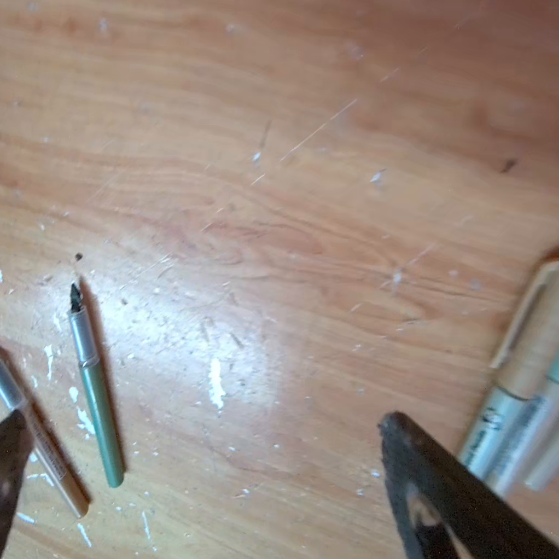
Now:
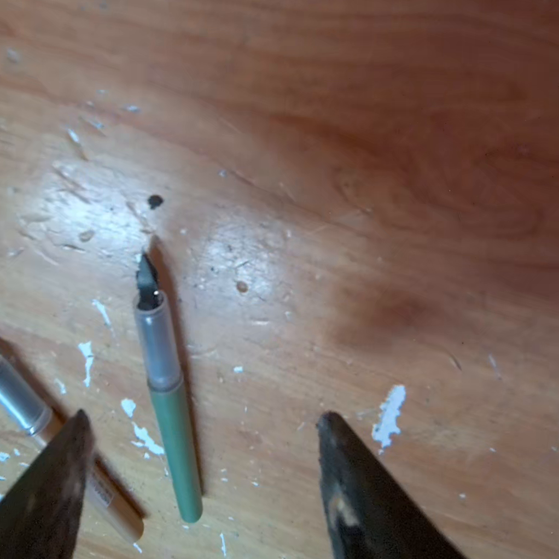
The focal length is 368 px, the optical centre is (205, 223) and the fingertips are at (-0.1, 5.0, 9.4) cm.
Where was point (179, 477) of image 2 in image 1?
[102, 441]
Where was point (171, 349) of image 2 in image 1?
[90, 340]
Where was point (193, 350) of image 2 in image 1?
[105, 345]
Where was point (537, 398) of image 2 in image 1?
[283, 360]
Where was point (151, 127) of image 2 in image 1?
[74, 221]
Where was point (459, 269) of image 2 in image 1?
[218, 283]
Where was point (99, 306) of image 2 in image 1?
[55, 320]
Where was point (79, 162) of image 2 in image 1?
[44, 239]
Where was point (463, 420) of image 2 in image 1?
[254, 381]
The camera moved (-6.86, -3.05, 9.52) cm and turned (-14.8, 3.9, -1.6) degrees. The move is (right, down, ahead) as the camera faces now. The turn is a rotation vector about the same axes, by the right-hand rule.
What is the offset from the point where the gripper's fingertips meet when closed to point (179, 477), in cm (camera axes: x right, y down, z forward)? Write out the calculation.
Match in image 1: (102, 441)
Lens distortion: small
With the camera's turn undone = (102, 441) rotated by (14.8, -3.9, 1.6) degrees = (83, 328)
Parallax in y = 328 - 477 = -149 px
Pixels from centre = 328 - 223 = 105 px
Depth = (focal length × move down - pixels from centre × move ahead) / parallax = (368 × (-3.05) - 105 × 9.52) / (-149) = (-1122.4 - 999.6) / (-149) = -2122 / (-149) = 14.2 cm
Right of the camera ≈ -1.0 cm
Down from the camera ≈ 9.2 cm
From the fingertips = (right, down, depth) - fingertips = (-1.0, 9.2, 14.2) - (-0.1, 5.0, 9.4) = (-0.9, 4.2, 4.8) cm
Is that point where the fingertips would close? no
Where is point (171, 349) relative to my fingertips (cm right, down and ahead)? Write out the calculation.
Match in image 1: (90, 340)
Lens distortion: small
With the camera's turn undone = (90, 340) rotated by (14.8, -3.9, 1.6) degrees = (66, 239)
Parallax in y = 239 - 349 = -110 px
Pixels from centre = 239 - 223 = 16 px
Depth = (focal length × move down - pixels from centre × move ahead) / parallax = (368 × (-3.05) - 16 × 9.52) / (-110) = (-1122.4 - 152.32) / (-110) = -1274.72 / (-110) = 11.6 cm
Right of the camera ≈ -1.1 cm
Down from the camera ≈ 3.7 cm
From the fingertips = (right, down, depth) - fingertips = (-1.1, 3.7, 11.6) - (-0.1, 5.0, 9.4) = (-1.0, -1.3, 2.2) cm
Is that point where the fingertips would close? no
